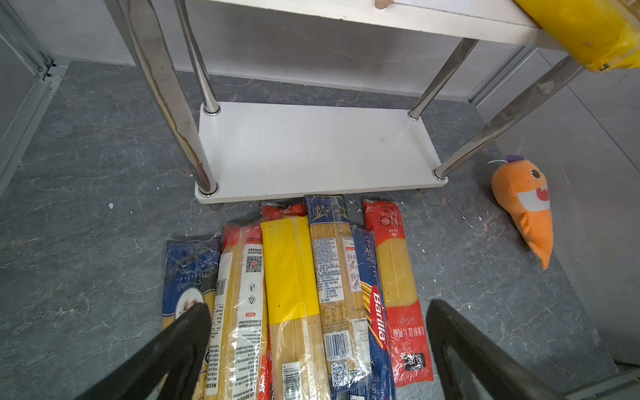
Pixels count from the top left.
If y increases upward from the bottom of the image, is the y of the white label at column 325, row 247 minus the y of the red-ended pack at column 405, row 318 positive or negative?
Positive
If the gripper moved sideways into the red-ended pack at column 405, row 318, which side of the gripper, right or left, would lead into the contact, as the camera sees it?
Right
